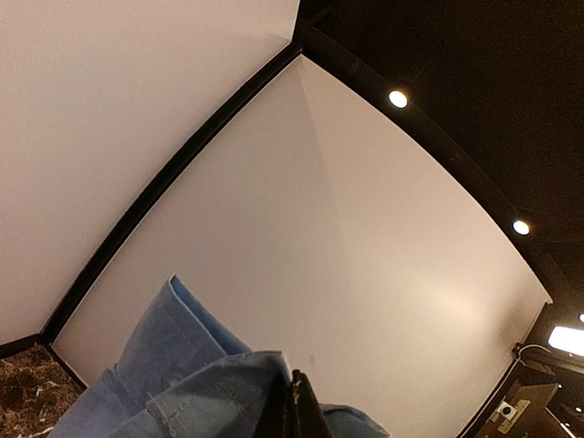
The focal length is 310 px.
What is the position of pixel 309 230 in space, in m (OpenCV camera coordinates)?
(0.055, 0.021, 0.669)

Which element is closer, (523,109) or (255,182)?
(255,182)

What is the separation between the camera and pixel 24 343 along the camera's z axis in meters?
0.49

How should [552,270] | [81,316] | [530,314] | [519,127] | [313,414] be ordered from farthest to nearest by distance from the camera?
[552,270]
[519,127]
[530,314]
[81,316]
[313,414]

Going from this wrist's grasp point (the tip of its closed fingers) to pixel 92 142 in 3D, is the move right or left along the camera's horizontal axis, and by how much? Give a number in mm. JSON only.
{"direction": "left", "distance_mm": 280}

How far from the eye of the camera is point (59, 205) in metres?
0.41

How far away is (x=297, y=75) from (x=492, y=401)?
1008mm

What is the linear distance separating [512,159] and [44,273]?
3022 millimetres

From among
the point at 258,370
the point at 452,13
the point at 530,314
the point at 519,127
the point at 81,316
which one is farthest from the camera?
the point at 519,127

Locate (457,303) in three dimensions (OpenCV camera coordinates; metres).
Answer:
(0.422, 0.201, 0.664)

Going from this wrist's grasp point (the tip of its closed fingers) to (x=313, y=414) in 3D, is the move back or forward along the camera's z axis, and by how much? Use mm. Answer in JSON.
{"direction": "back", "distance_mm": 26}

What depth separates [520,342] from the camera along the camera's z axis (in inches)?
25.89

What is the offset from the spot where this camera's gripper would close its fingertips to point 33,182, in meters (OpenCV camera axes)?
(-0.334, -0.104, 0.228)

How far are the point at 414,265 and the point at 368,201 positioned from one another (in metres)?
0.18

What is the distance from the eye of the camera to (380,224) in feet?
2.22

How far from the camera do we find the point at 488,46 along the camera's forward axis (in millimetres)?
1795

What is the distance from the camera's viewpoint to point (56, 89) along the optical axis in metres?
0.26

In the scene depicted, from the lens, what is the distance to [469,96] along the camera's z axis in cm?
216.1

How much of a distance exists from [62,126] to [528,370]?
3.752ft

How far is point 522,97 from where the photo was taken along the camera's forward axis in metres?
1.82

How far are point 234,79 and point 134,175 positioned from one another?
0.29 meters

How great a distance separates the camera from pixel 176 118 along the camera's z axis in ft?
1.80

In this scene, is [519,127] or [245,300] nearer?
[245,300]

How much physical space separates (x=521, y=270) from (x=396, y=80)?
235.9cm

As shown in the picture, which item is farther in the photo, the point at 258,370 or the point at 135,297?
the point at 135,297

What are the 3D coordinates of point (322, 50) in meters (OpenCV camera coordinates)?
(0.343, -1.508, 2.495)

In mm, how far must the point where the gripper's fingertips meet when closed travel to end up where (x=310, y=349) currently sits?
593
